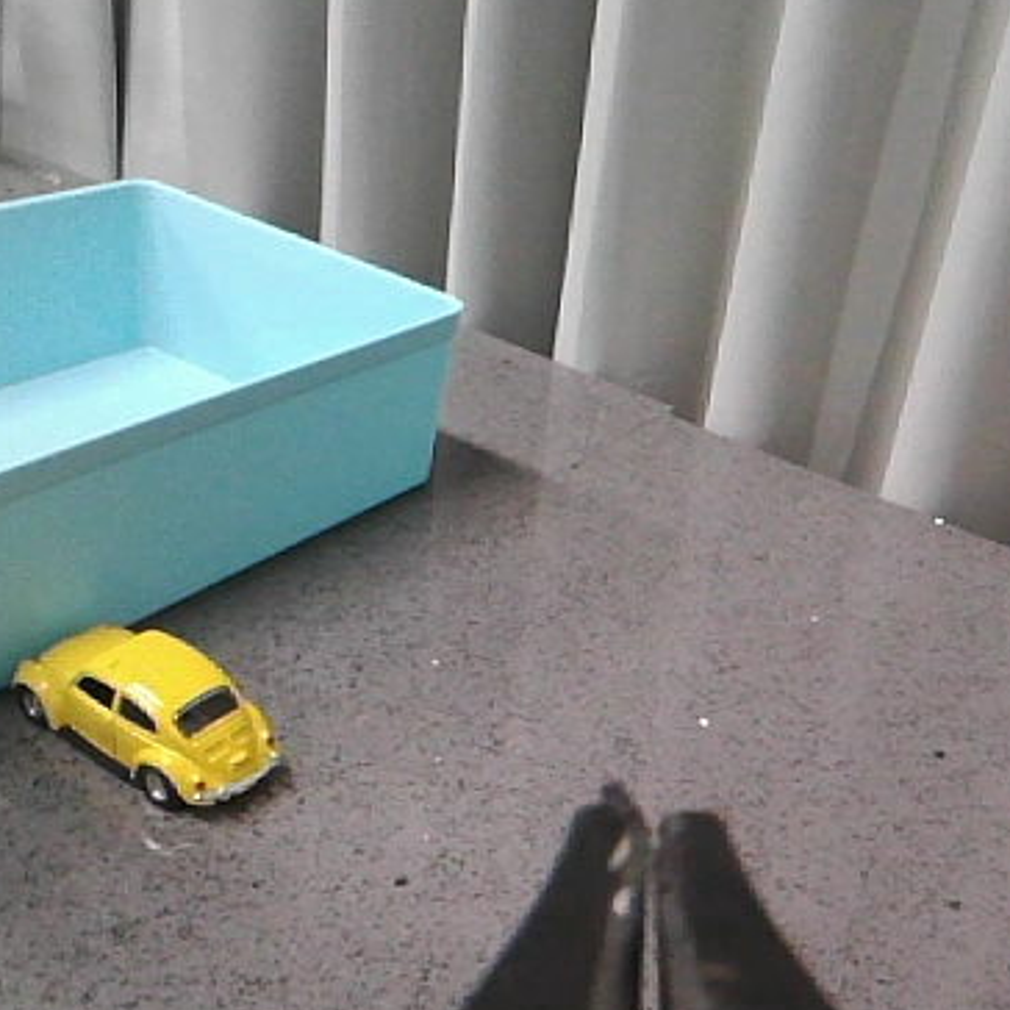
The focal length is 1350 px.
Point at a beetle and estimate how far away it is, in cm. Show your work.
Position in the image: (145, 708)
Endpoints: (117, 764), (196, 650)
Span in pixels = √((196 − 117)² + (764 − 650)²) = 139 px
Physical span ≈ 4.8 cm
Distance = focal length × physical span / span in pixels = 1350 × 4.8 / 139 = 46.6 cm
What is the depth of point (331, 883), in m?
0.47
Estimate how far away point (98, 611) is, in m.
0.56
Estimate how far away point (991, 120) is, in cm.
68.5
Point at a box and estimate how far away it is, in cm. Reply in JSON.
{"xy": [101, 492], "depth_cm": 52.5}
